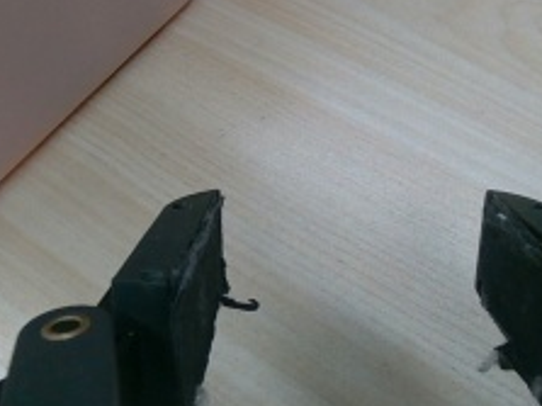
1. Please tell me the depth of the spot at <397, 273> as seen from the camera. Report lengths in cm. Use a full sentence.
The spot at <397, 273> lies at roughly 13.6 cm from the camera.
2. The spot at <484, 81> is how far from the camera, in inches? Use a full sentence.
The distance between the lens and the spot at <484, 81> is 6.3 in.
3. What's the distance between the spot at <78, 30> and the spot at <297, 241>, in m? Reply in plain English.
Straight-line distance, the spot at <78, 30> to the spot at <297, 241>: 0.085 m.
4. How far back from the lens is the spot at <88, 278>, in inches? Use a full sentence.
The spot at <88, 278> is at a depth of 5.6 in.
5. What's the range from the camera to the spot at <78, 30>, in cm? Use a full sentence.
In this image, the depth of the spot at <78, 30> is roughly 15.0 cm.
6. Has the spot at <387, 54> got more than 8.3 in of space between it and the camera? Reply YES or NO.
NO
